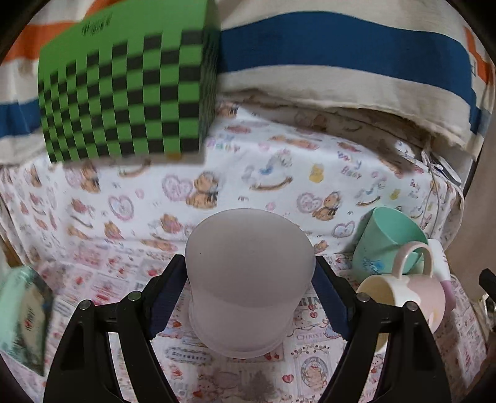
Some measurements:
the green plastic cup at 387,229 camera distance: 0.215 metres.
